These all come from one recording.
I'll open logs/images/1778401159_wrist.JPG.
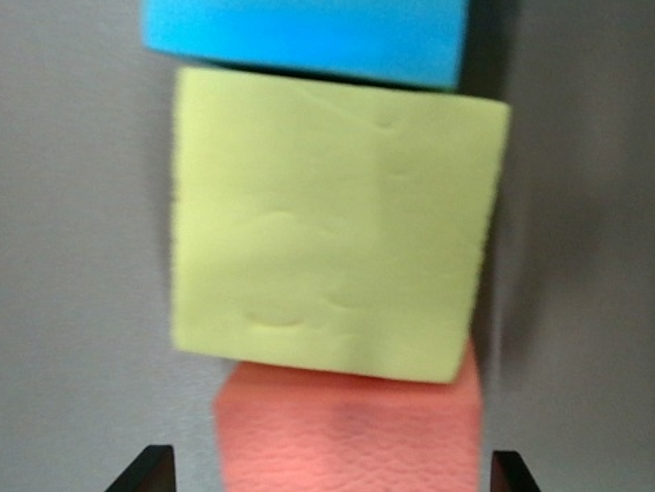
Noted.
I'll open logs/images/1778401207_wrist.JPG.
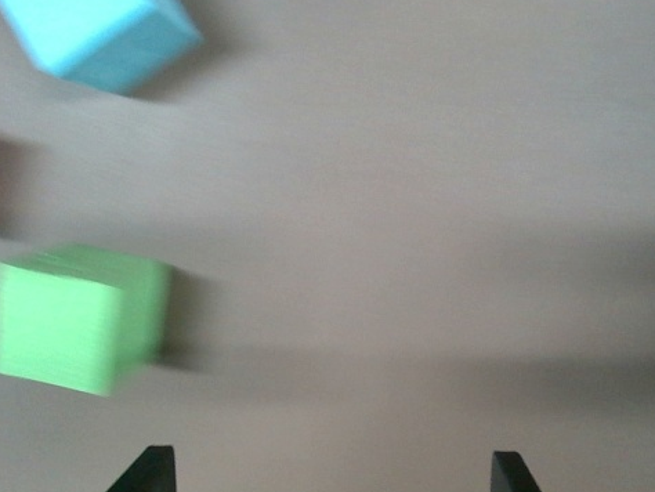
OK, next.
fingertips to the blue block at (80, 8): 9 inches
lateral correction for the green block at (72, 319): left 5 inches
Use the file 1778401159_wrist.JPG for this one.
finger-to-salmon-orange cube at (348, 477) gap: 2 inches
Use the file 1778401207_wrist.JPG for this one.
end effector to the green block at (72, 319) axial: 4 inches
